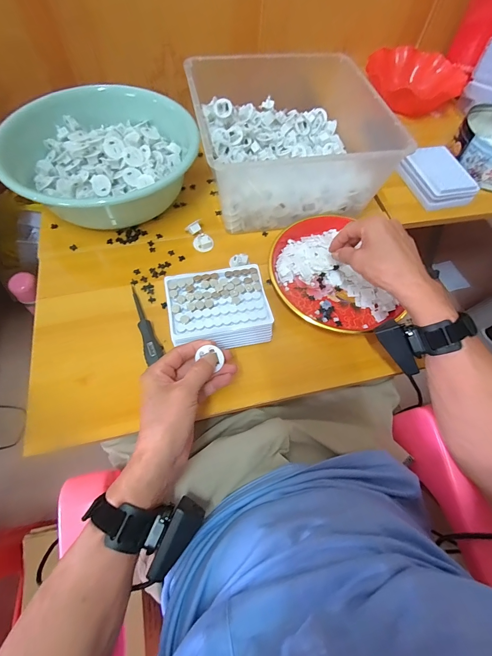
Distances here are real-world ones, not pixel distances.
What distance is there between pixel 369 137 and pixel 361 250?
318 mm

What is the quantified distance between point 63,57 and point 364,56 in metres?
0.737

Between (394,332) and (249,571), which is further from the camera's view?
(394,332)

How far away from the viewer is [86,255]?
0.491 metres

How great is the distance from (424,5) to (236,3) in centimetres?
47.1

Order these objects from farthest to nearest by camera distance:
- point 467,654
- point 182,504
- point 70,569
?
point 182,504
point 70,569
point 467,654

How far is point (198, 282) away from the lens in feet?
1.373

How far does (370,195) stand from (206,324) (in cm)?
35.4

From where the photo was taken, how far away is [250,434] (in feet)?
1.296

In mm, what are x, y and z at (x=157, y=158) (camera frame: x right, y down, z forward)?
(-154, -294, 542)

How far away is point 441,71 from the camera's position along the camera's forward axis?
746mm

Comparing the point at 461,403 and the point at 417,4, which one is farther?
the point at 417,4

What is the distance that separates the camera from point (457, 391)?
1.138ft

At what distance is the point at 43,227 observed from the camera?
1.695 feet

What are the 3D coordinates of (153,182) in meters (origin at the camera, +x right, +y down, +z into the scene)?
(-0.152, -0.238, 0.509)

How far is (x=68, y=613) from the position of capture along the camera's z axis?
9.65 inches

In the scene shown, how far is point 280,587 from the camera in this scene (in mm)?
254

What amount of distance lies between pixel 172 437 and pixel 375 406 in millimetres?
313

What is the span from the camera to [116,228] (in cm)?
52.5

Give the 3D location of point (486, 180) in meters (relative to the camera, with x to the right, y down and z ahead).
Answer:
(0.464, -0.284, 0.601)

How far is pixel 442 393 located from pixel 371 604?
22.8cm

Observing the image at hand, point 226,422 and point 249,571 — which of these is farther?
point 226,422

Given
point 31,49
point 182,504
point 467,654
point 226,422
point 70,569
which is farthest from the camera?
point 31,49
